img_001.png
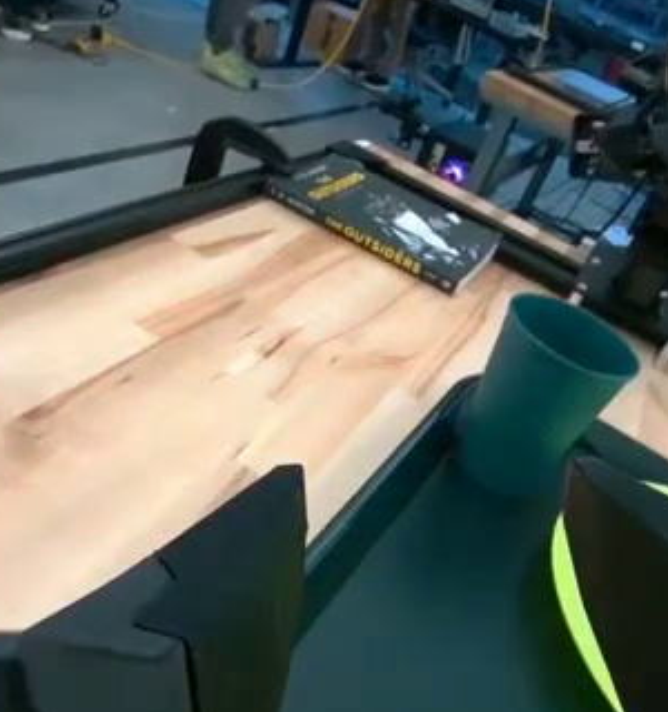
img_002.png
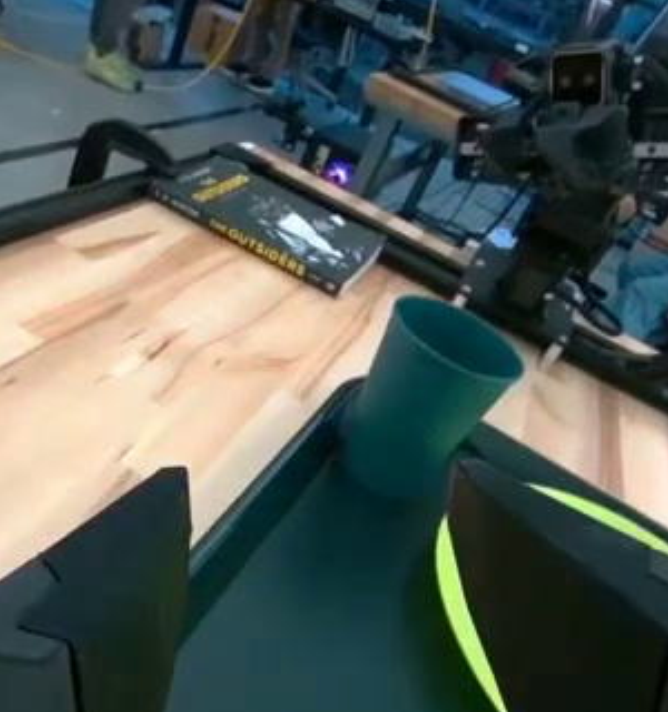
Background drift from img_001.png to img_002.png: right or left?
Left
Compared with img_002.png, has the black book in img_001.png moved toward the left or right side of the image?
Right
